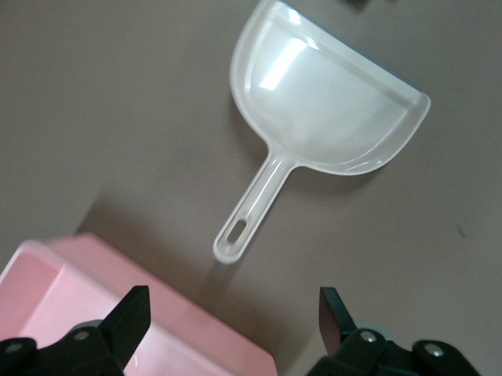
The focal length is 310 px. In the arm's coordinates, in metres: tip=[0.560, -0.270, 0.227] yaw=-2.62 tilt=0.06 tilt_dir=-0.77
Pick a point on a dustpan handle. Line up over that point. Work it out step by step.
Dustpan handle: at (238, 231)
Where the gripper would land: (248, 239)
Offset right in the image ≈ -0.013 m
Offset up in the image ≈ 0.007 m
Image right, in the arm's axes = (cos(yaw), sin(yaw)) = (cos(-2.62), sin(-2.62)) = (-0.867, -0.498)
Image up, in the arm's axes = (-sin(yaw), cos(yaw)) = (0.498, -0.867)
Move = offset right · image right + offset up · image up = -0.013 · (-0.867, -0.498) + 0.007 · (0.498, -0.867) = (0.015, 0.000) m
Target = tip + move = (0.560, -0.270) + (0.015, 0.000) = (0.575, -0.270) m
Distance to move = √(0.015² + 0.000²) = 0.015 m
Lined up before the move (within 0.02 m)? 0.015 < 0.02, so yes
